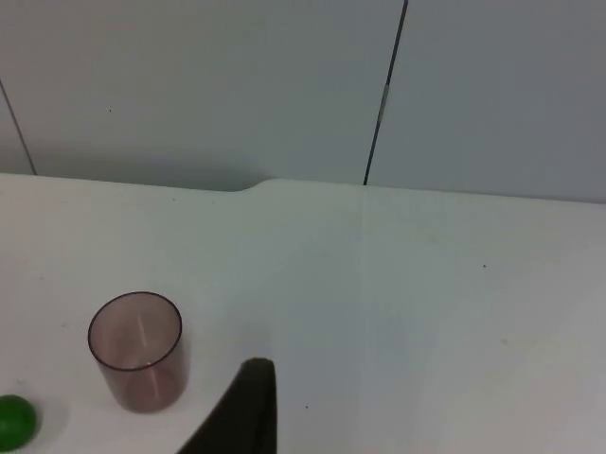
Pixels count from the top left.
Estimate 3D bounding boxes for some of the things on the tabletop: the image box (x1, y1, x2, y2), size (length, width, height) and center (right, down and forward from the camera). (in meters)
translucent brown cup: [88, 291, 187, 412], [0.071, 0.068, 0.100], [-0.132, 0.113, 0.479] m

